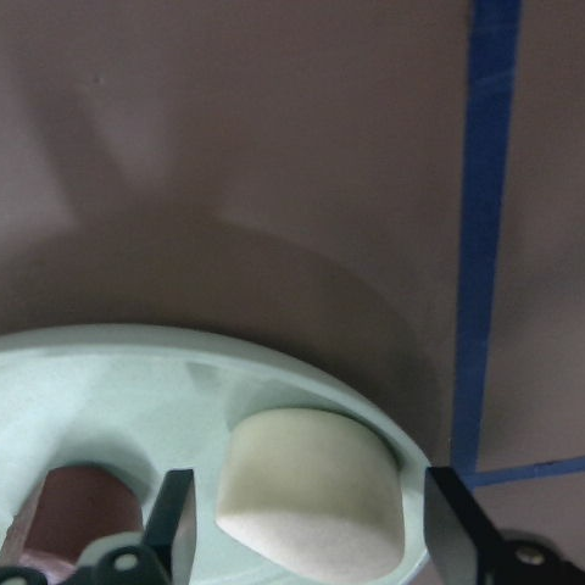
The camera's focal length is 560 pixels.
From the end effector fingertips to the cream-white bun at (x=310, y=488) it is 0.012 m.
